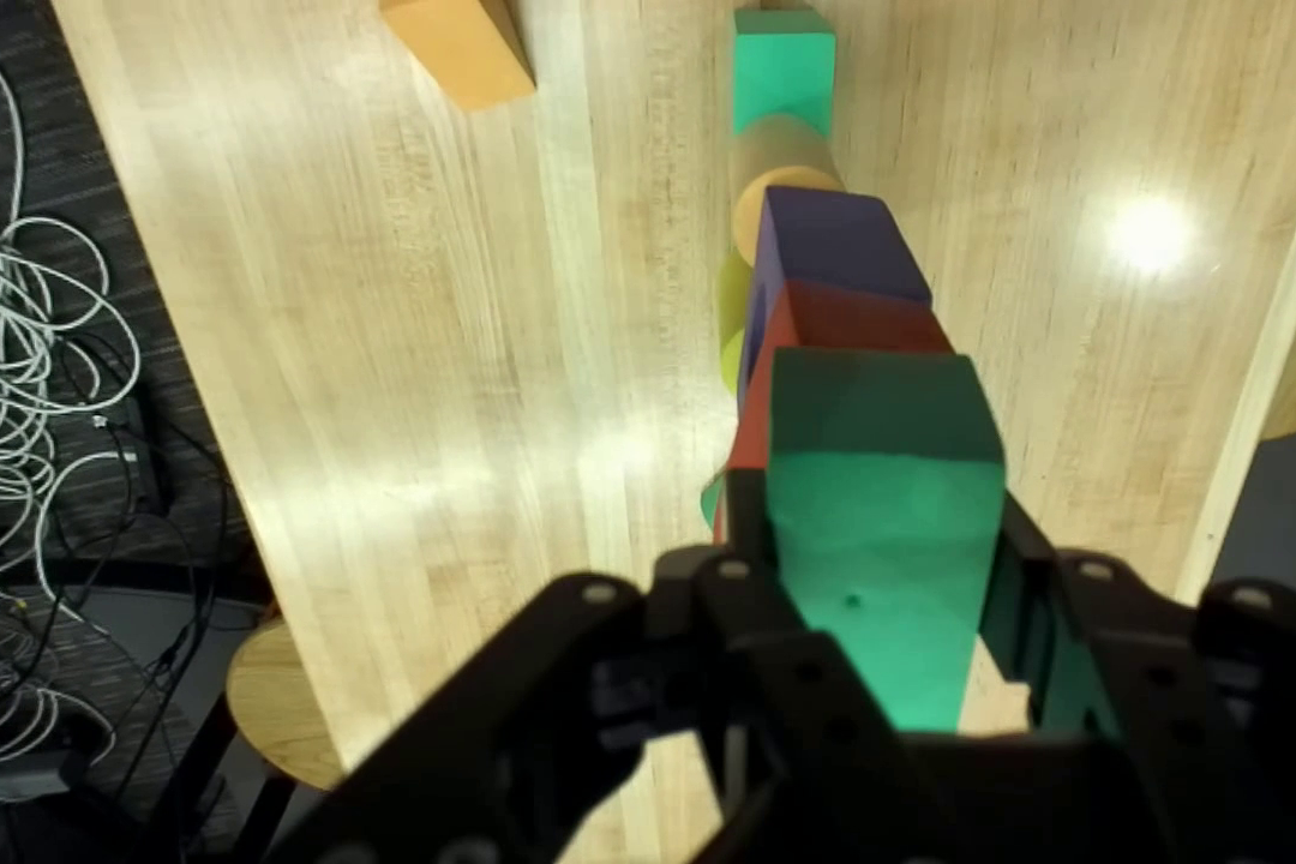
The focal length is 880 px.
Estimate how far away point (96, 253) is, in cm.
138.5
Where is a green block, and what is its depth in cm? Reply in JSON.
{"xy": [784, 37], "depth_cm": 32.4}
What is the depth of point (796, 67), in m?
0.327
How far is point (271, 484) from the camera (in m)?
0.522
